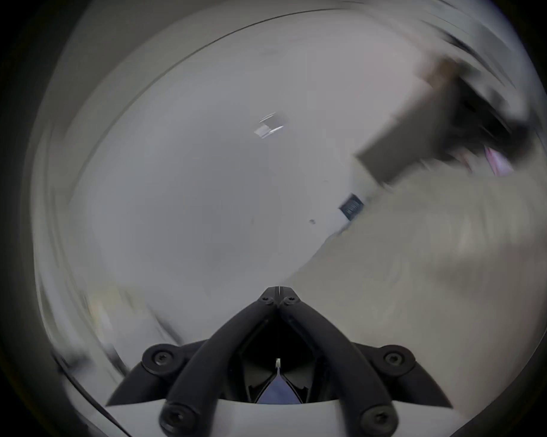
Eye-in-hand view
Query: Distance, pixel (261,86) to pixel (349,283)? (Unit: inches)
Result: approx 60.9 in
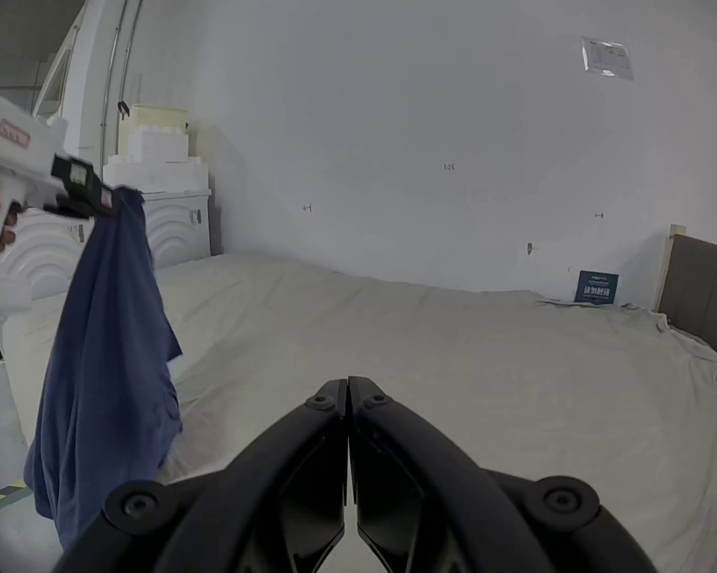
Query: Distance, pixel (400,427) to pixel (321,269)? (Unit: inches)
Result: approx 48.9 in
